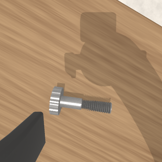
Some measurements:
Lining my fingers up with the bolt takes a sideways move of 3.7 centimetres to the left.
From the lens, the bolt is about 25.4 centimetres away.
